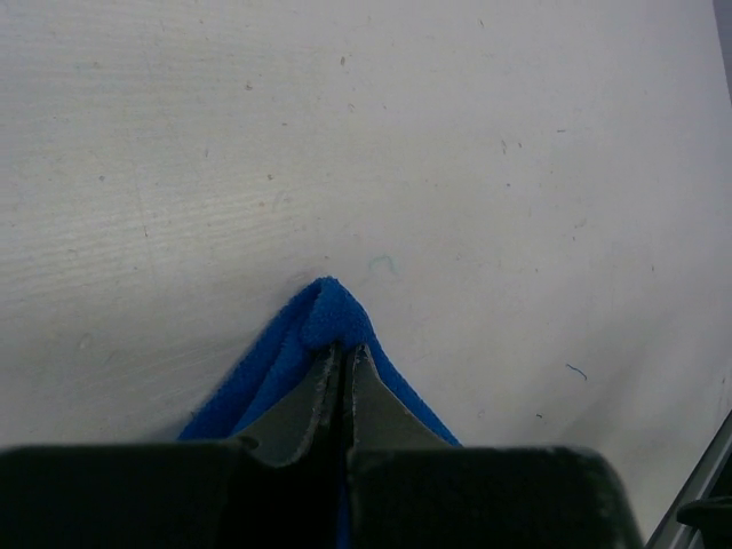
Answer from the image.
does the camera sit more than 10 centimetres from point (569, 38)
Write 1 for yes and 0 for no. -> 1
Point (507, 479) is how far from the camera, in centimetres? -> 3.2 centimetres
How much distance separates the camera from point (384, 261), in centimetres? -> 17.8 centimetres
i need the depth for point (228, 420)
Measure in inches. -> 5.1 inches
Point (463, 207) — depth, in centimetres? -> 20.9 centimetres
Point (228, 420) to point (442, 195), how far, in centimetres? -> 12.9 centimetres
